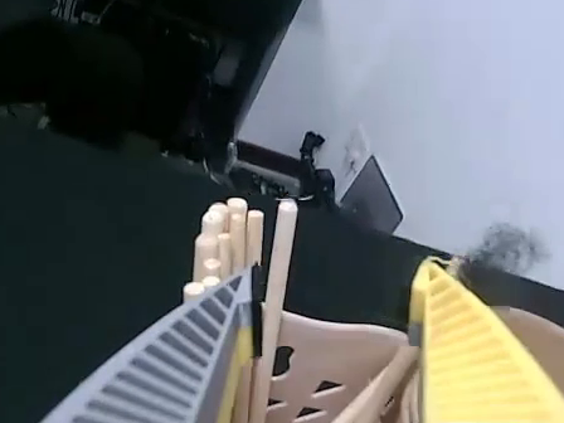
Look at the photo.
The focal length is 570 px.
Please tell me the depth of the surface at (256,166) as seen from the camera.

About 211 centimetres

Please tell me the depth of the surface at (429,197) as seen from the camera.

About 142 centimetres

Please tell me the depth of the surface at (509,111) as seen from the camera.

About 121 centimetres

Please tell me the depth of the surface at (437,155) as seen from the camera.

About 143 centimetres

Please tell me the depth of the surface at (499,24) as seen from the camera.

About 130 centimetres

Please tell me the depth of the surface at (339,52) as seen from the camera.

About 190 centimetres

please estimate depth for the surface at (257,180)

About 203 centimetres

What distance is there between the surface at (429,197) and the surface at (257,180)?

About 76 centimetres

